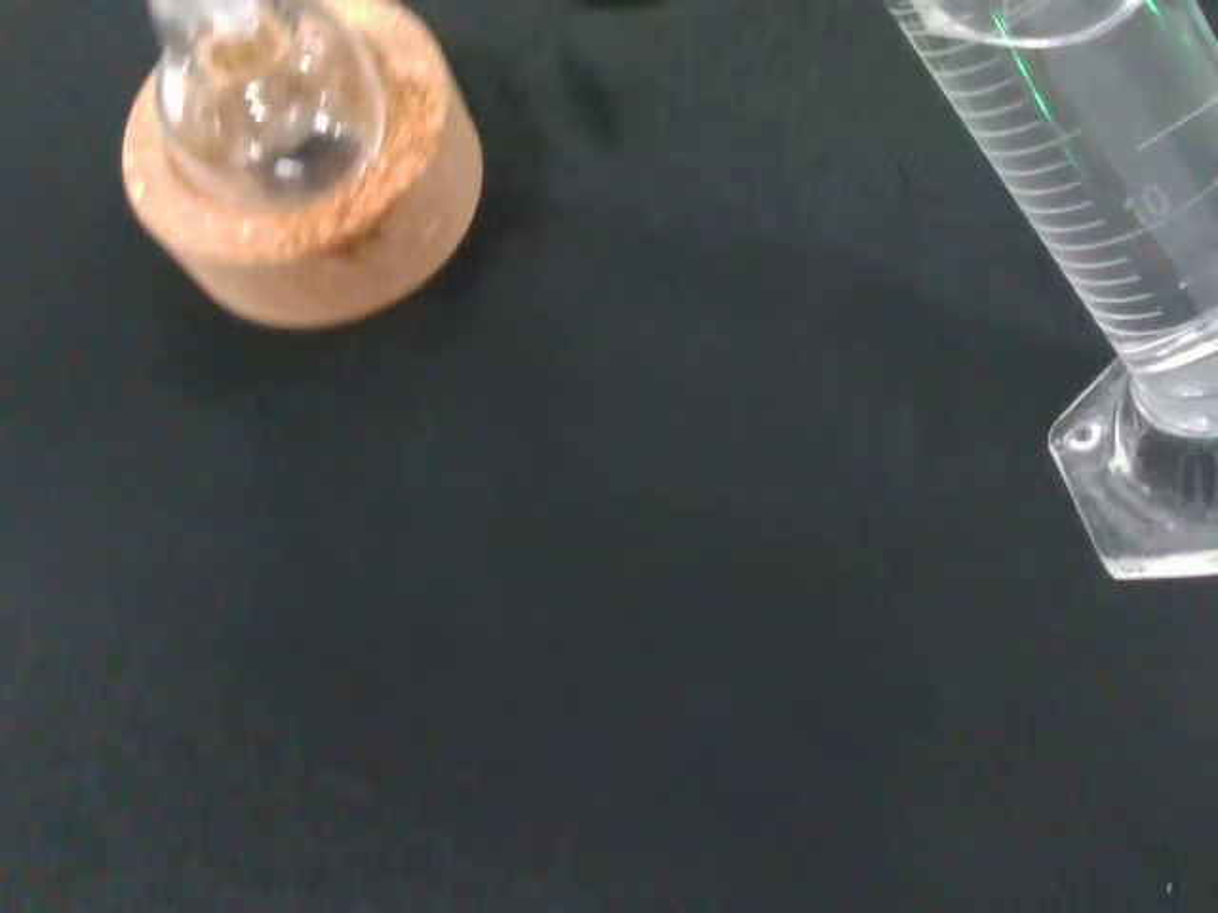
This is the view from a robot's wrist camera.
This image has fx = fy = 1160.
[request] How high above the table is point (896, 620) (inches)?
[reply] 0.0 inches.
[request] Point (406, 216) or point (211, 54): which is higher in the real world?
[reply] Point (211, 54).
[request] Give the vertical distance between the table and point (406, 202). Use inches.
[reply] 1.0 inches.
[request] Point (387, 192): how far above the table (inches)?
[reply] 1.2 inches.
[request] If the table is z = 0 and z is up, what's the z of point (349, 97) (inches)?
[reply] 1.6 inches.
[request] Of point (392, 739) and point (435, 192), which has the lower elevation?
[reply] Point (392, 739).
